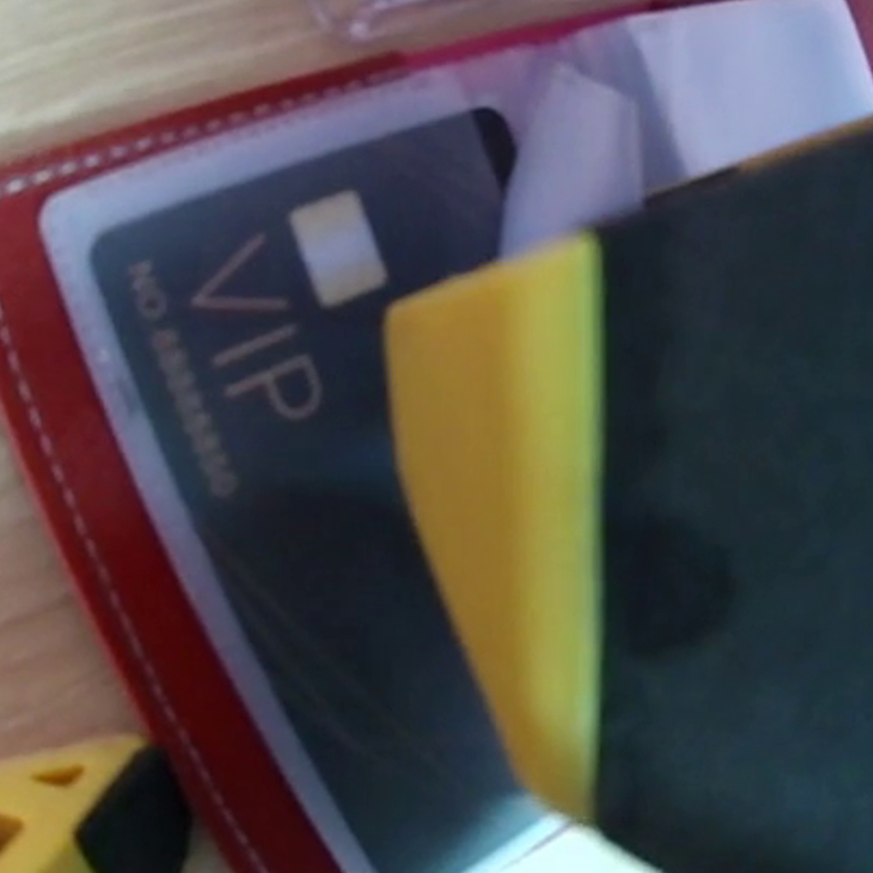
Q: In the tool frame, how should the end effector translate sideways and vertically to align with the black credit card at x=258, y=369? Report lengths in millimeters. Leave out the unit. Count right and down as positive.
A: -28, -40
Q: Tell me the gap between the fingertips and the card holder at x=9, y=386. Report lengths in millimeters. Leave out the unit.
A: 69
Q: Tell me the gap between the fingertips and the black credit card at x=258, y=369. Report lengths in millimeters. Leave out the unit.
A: 54
